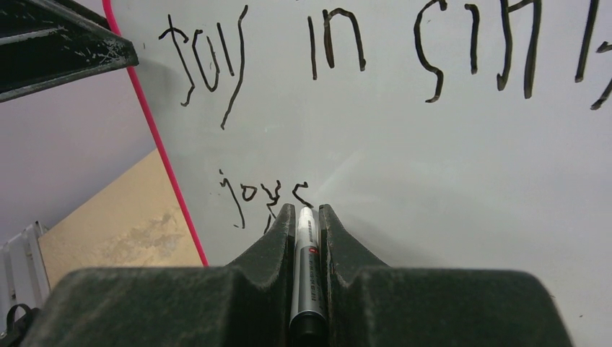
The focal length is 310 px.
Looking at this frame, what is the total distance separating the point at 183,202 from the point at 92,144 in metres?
0.39

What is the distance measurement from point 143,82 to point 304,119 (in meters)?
0.12

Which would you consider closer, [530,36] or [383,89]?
[530,36]

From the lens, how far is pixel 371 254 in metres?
0.09

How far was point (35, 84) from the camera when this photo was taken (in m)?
0.16

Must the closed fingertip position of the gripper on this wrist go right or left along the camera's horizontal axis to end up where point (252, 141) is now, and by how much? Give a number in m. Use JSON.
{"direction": "left", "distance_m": 0.037}

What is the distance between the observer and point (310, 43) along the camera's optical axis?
0.16 m

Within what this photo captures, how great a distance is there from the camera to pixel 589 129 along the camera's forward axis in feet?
0.44

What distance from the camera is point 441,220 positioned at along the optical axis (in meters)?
0.18

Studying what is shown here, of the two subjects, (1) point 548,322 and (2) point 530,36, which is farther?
(2) point 530,36

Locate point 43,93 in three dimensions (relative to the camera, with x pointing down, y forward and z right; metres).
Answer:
(-0.126, 0.463, -0.401)

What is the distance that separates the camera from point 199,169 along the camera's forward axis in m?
0.23

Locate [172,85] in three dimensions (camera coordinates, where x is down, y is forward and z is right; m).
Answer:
(-0.061, 0.208, -0.093)

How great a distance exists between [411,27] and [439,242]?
120 mm

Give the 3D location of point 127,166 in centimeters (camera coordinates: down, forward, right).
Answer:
(-2.1, 58.2, -34.5)

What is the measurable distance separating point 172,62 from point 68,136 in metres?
0.43

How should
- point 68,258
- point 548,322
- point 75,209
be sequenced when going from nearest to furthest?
point 548,322 < point 68,258 < point 75,209

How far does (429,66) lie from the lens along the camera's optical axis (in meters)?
0.15

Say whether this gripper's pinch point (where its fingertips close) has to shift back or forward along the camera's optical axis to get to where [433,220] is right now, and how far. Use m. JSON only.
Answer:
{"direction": "forward", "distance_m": 0.034}

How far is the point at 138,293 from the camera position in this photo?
0.03 m

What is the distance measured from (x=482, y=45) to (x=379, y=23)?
4.6 centimetres

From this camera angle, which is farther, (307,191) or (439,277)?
(307,191)

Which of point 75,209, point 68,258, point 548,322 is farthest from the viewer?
point 75,209

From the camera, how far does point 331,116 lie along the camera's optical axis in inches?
6.93

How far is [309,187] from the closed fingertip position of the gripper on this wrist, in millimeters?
60

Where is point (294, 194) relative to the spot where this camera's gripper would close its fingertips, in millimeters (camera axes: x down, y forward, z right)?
(-15, 64, -10)

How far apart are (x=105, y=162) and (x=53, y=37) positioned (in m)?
0.47
